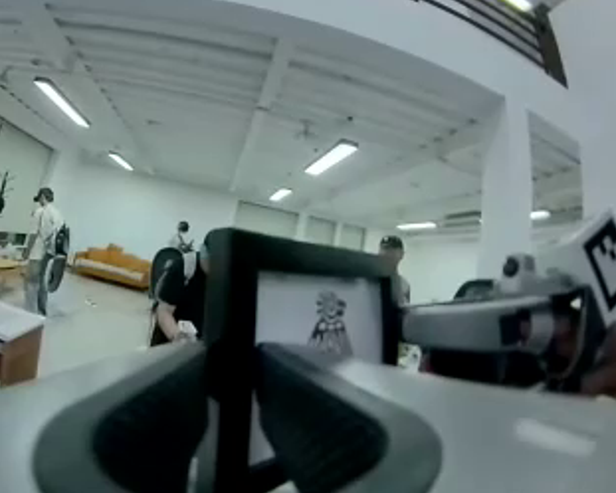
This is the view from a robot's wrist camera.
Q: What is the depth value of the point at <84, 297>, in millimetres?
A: Looks like 3932 millimetres.
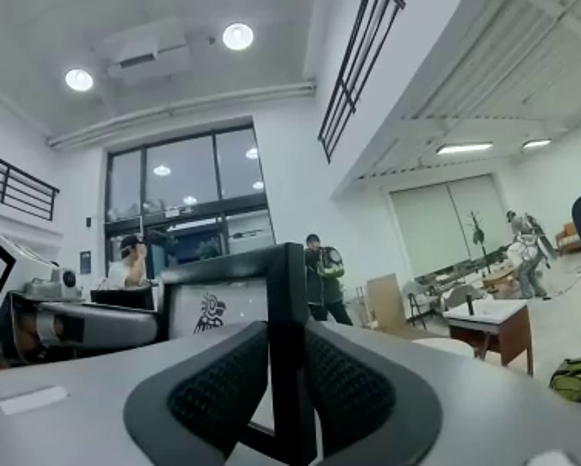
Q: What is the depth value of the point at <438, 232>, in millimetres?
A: Looks like 4760 millimetres.
